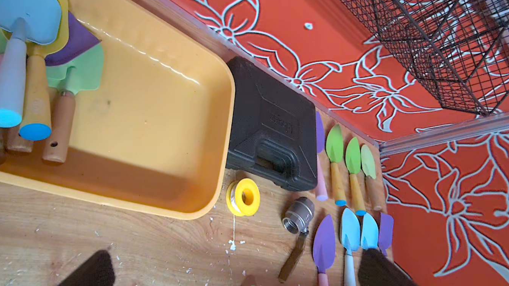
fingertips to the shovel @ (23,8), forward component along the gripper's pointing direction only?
Around 10.6 in to go.
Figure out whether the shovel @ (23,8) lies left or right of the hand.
Going by the photo, left.
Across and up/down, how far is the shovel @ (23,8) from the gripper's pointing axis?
Go 10.0 in left and 2.3 in up.
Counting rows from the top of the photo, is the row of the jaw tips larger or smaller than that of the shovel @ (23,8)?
The row number is larger for the jaw tips.
